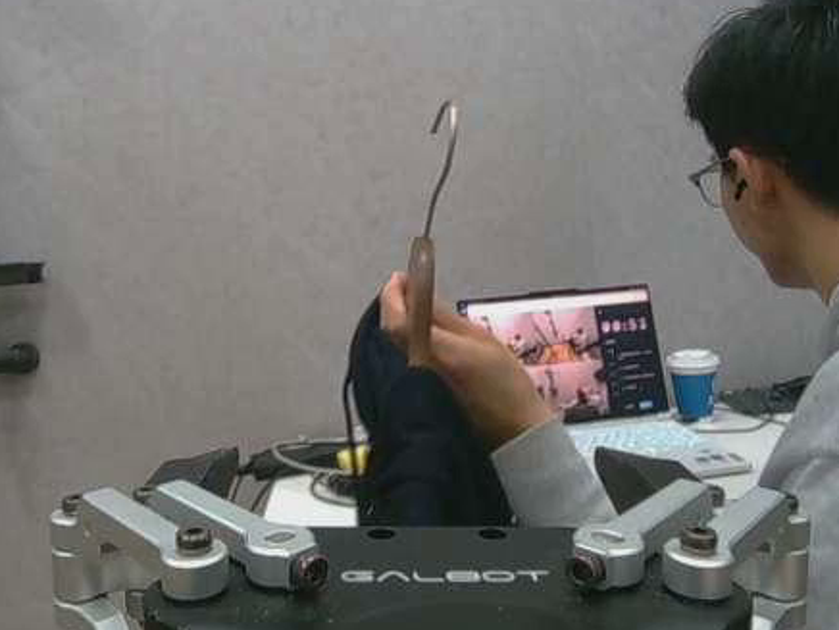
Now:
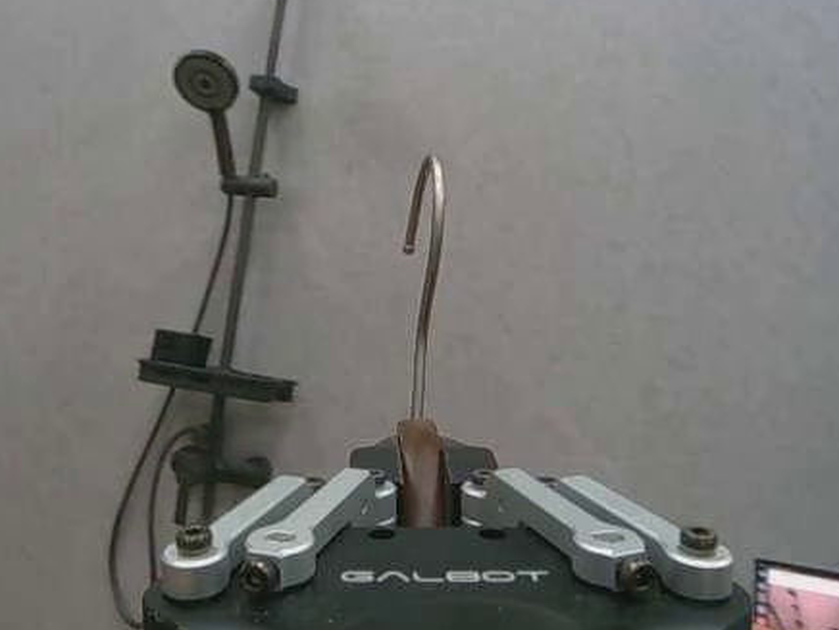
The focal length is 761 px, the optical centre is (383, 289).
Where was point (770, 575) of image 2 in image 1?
[469, 310]
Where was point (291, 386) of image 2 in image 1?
[38, 267]
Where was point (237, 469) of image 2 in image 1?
[2, 358]
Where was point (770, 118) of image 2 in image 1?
out of view
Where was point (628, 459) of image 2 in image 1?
[353, 260]
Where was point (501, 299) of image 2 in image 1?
[220, 147]
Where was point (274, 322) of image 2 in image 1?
[3, 212]
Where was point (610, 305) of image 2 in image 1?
[315, 134]
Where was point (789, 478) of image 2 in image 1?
[474, 245]
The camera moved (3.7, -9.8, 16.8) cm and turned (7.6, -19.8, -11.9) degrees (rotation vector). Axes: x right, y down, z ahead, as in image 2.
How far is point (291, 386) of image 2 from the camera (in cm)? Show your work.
In image 1: (38, 267)
Lens distortion: small
Corrected for the turn = (38, 267) rotated by (-7.6, 19.8, 11.9) degrees = (321, 327)
Shift in y = 327 - 386 = -59 px
Pixels from centre = 327 - 289 = 38 px
Depth = (focal length * move down - pixels from centre * move ahead) / shift = (761 * (-9.8) - 38 * 16.8) / (-59) = (-7457.8 - 638.4) / (-59) = -8096.2 / (-59) = 137.2 cm
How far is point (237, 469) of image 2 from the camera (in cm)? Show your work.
In image 1: (2, 358)
Lens distortion: small
Corrected for the turn = (2, 358) rotated by (-7.6, 19.8, 11.9) degrees = (273, 401)
Shift in y = 401 - 469 = -68 px
Pixels from centre = 401 - 289 = 112 px
Depth = (focal length * move down - pixels from centre * move ahead) / shift = (761 * (-9.8) - 112 * 16.8) / (-68) = (-7457.8 - 1881.6) / (-68) = -9339.4 / (-68) = 137.3 cm
